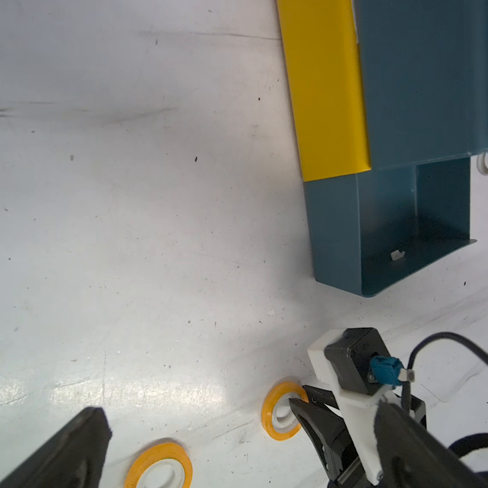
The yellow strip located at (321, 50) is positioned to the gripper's right.
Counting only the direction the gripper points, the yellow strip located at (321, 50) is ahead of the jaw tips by 19.6 centimeters.
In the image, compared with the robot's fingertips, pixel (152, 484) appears lower.
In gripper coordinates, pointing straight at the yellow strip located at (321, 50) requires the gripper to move up.
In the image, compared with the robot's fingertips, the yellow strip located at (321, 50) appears higher.
